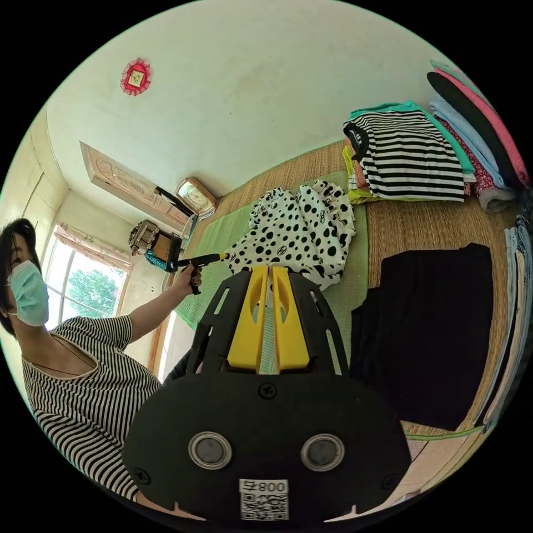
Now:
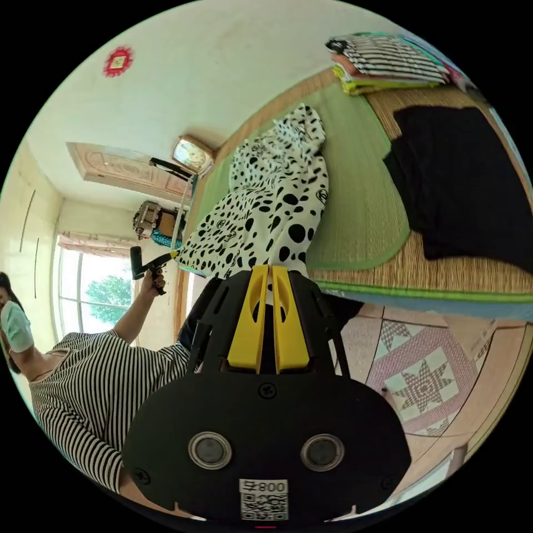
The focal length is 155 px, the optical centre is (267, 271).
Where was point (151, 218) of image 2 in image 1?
[147, 238]
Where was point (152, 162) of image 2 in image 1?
[158, 190]
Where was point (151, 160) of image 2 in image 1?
[157, 188]
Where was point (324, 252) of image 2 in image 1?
hidden
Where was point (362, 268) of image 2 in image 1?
hidden
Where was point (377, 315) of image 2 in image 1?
hidden
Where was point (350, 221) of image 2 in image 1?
hidden
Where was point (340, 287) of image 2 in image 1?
hidden
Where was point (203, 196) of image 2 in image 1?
[199, 243]
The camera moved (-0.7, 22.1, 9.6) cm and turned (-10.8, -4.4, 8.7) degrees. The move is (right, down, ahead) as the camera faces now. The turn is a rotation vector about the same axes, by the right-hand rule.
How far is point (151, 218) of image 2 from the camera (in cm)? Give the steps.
Same point in image 1: (147, 238)
Lens distortion: too large to triangulate
Estimated depth ≈ 203.4 cm
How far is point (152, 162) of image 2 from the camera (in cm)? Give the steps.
Same point in image 1: (158, 190)
Lens distortion: too large to triangulate
Estimated depth ≈ 110.8 cm
